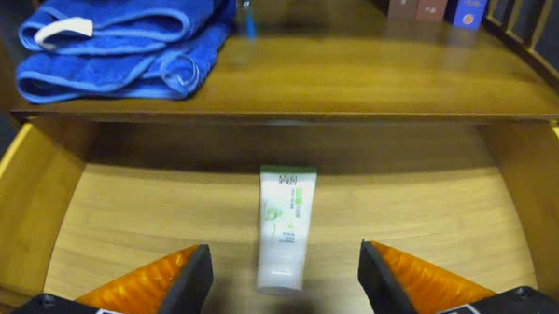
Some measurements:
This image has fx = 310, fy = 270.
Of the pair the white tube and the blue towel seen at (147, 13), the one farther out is the white tube.
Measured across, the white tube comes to 42mm.
